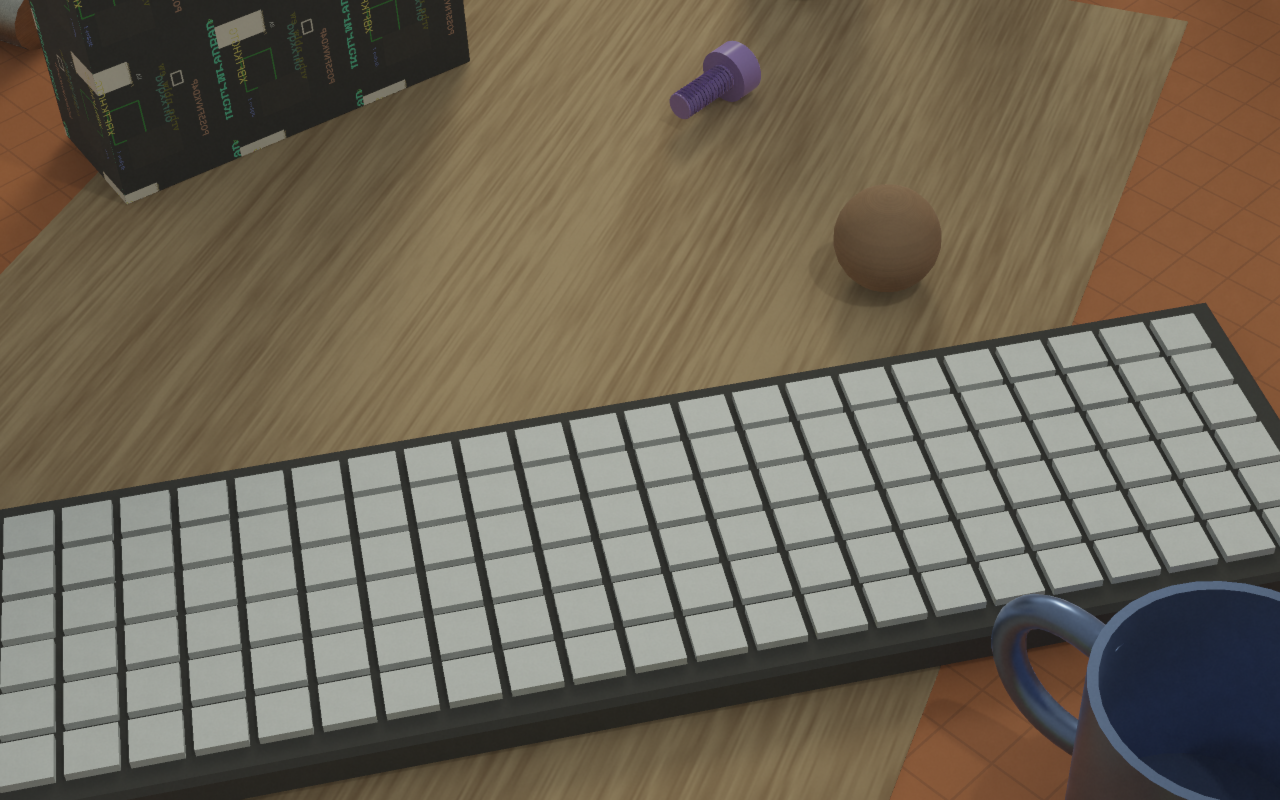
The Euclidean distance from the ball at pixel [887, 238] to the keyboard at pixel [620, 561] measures seven inches.
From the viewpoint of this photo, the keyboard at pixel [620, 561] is twenty-six inches away.
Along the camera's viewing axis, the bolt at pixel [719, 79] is thirty-four inches out.
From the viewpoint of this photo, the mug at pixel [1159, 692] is twenty-three inches away.
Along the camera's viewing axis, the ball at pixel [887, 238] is thirty inches out.
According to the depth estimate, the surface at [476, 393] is twenty-nine inches from the camera.
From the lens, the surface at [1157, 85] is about thirty-four inches away.
